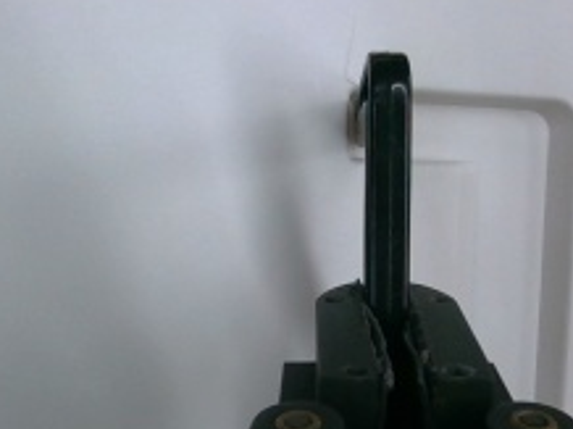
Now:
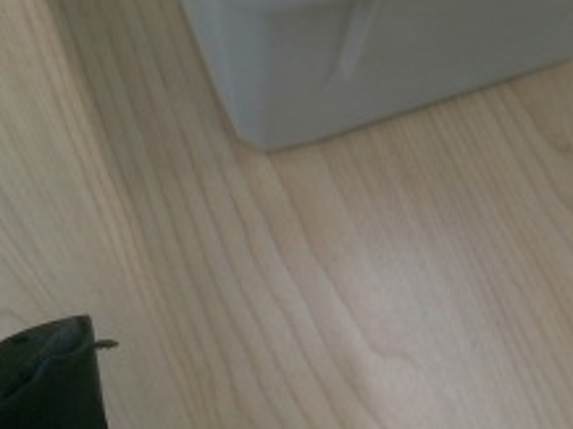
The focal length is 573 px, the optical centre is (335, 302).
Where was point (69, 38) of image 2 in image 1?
out of view
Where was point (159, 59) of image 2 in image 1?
out of view
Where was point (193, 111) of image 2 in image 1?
out of view
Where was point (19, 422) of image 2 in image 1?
on the gripper
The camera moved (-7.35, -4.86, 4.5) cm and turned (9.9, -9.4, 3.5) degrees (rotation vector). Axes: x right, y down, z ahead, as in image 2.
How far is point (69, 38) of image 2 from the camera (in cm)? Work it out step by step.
Match in image 1: out of view, so can't triangulate
Estimated depth ≈ 21.3 cm
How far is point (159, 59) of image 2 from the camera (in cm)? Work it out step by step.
Match in image 1: out of view, so can't triangulate
Estimated depth ≈ 21.6 cm
